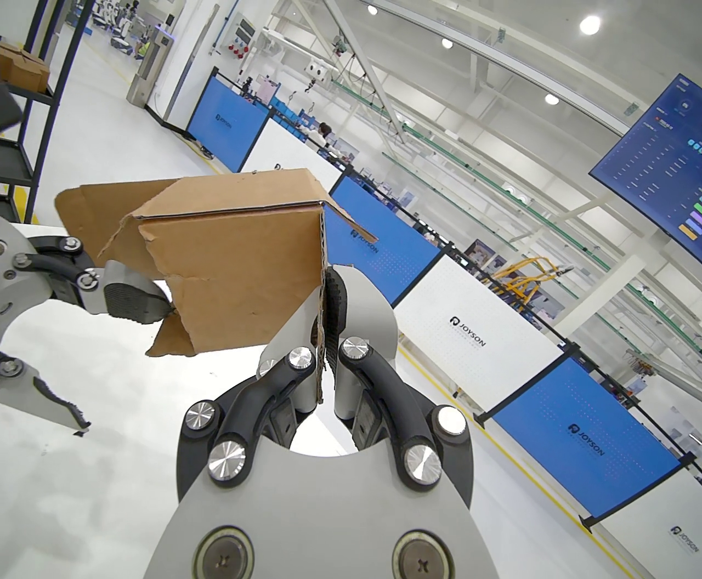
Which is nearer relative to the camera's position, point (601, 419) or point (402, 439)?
point (402, 439)

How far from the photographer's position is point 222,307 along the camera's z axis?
124mm

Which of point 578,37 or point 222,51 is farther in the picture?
point 222,51

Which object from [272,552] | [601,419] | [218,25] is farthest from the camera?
[218,25]

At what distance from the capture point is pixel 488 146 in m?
4.001

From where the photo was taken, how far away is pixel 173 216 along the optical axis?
102 millimetres

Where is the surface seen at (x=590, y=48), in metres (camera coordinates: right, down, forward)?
(2.717, -2.443, 2.329)

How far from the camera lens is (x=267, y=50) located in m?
4.565

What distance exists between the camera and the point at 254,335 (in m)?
0.135

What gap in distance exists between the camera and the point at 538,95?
129.27 inches

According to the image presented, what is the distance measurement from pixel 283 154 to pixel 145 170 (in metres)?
1.448

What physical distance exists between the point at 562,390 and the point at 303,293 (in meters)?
3.334

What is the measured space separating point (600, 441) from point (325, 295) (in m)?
3.651

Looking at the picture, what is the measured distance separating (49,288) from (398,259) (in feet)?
9.031

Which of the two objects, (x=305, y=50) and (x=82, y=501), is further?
(x=305, y=50)

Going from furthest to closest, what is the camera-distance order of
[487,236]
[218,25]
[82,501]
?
[487,236], [218,25], [82,501]

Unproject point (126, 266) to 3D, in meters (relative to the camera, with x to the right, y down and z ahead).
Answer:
(-0.127, -0.009, 0.161)

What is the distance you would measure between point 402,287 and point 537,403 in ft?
5.864

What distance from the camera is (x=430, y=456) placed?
56 mm

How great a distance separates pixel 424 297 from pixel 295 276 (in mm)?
2902

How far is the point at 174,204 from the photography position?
10.8 cm

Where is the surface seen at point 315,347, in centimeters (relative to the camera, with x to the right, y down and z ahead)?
(-0.7, 2.4, 9.4)

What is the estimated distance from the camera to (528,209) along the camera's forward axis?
3.909 m
